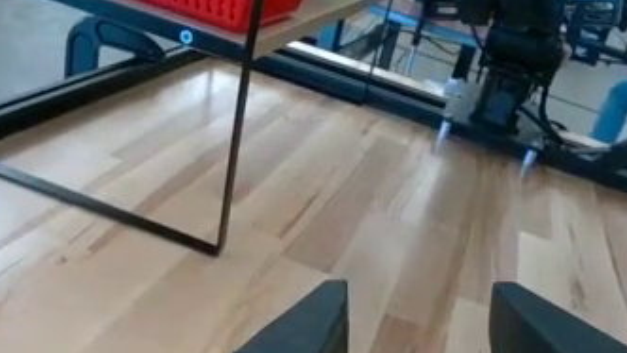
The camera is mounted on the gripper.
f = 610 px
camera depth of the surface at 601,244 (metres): 0.557
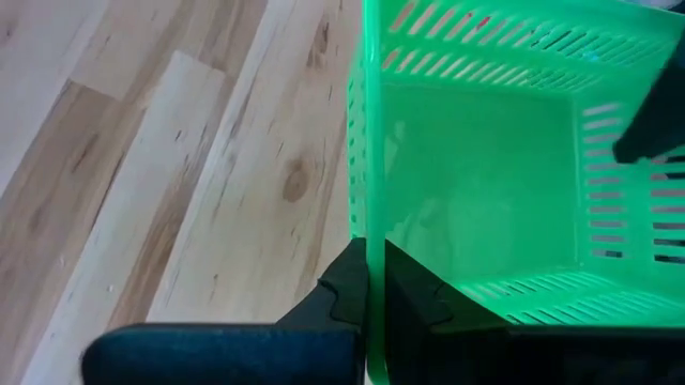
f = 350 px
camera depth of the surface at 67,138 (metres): 0.199
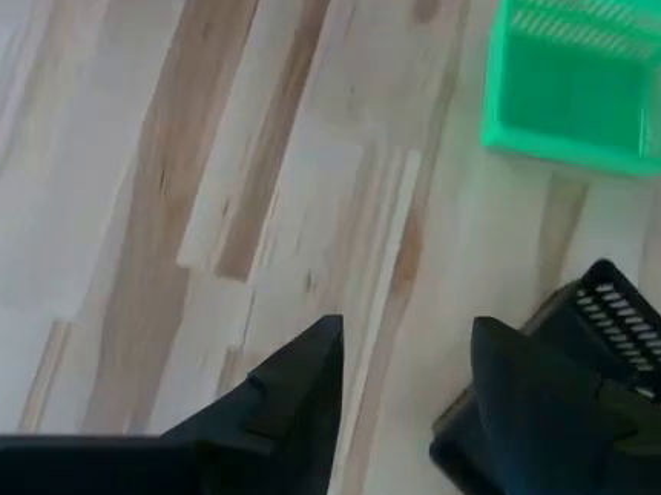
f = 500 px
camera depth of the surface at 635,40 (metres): 0.330
